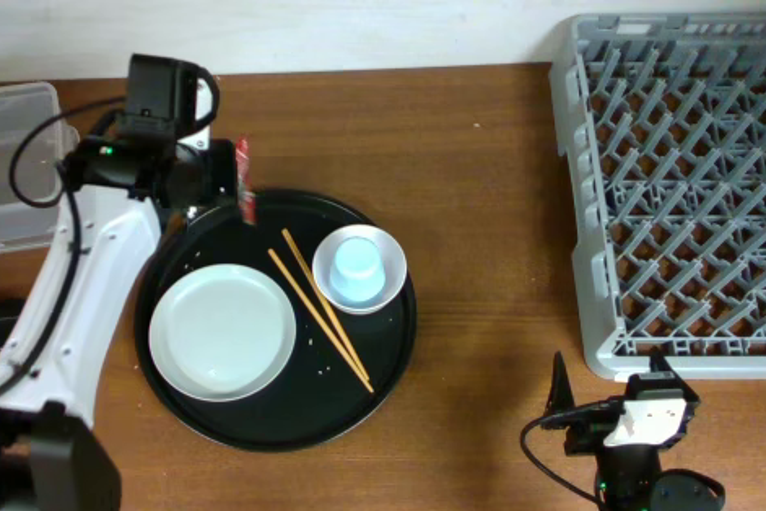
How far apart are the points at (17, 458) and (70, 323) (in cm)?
10.0
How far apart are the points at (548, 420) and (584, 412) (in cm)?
3.7
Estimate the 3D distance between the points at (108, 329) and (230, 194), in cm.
26.2
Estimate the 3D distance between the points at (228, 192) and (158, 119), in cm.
14.3
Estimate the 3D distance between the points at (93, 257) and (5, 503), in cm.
16.8
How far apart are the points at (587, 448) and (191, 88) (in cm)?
50.8
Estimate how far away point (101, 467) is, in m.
0.478
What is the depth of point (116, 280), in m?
0.522
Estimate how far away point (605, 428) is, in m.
0.701
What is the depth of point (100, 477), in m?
0.477
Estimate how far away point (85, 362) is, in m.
0.478
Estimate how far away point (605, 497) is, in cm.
69.9
